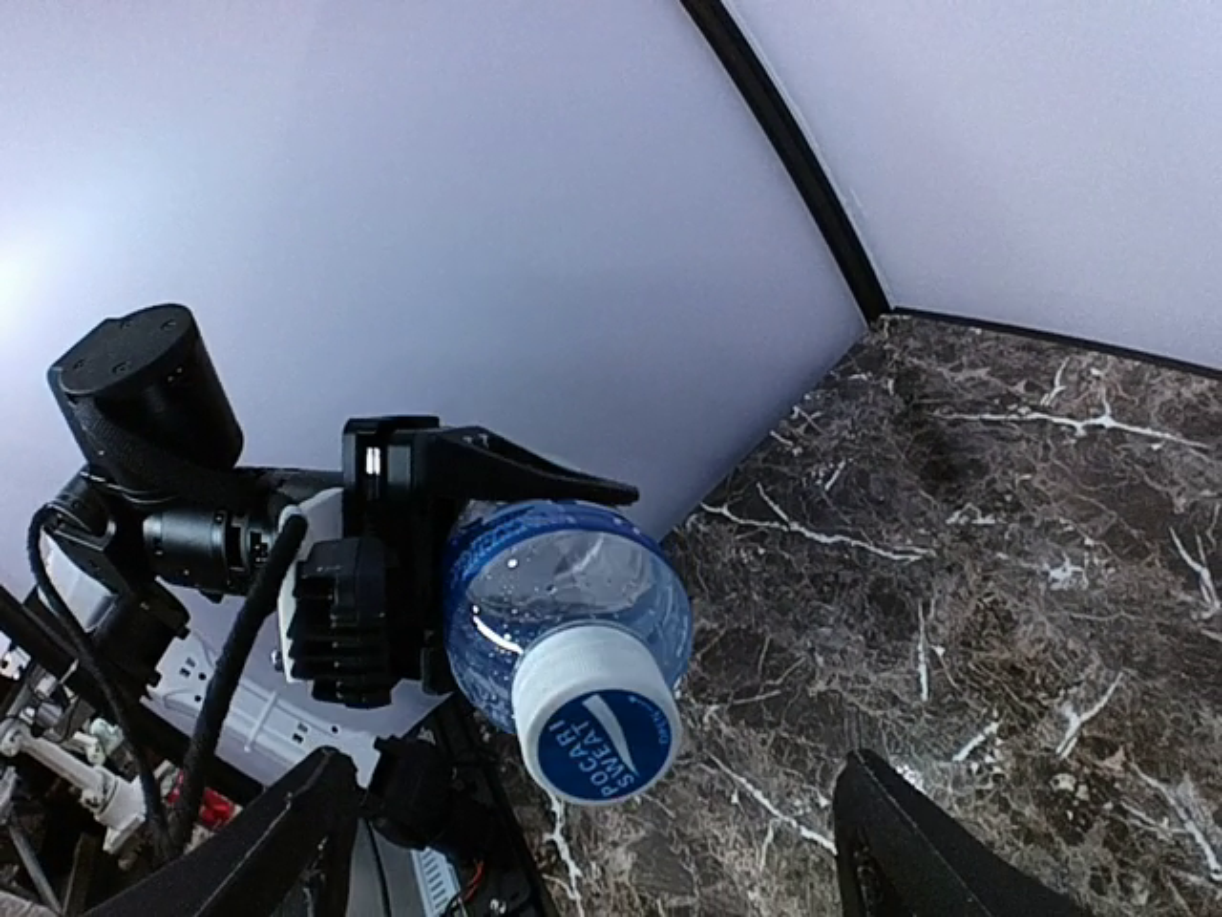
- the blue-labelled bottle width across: 0.061 m
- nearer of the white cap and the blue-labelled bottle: The white cap
